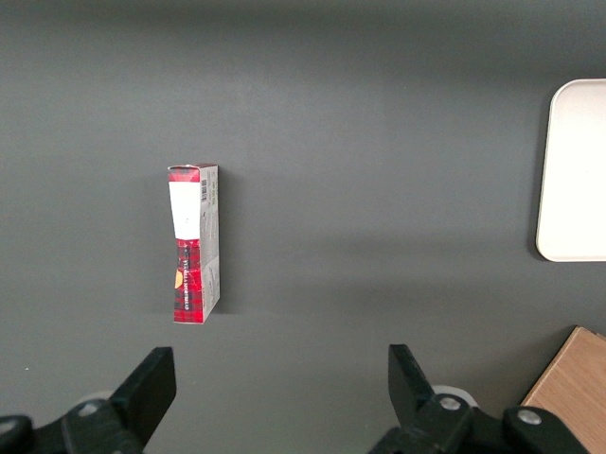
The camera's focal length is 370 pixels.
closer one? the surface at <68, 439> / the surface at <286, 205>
The surface at <68, 439>
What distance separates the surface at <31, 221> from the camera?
54.2 centimetres
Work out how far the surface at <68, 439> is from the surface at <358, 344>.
53.6 centimetres
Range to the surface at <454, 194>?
54.4 centimetres
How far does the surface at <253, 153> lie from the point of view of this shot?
53.1 centimetres
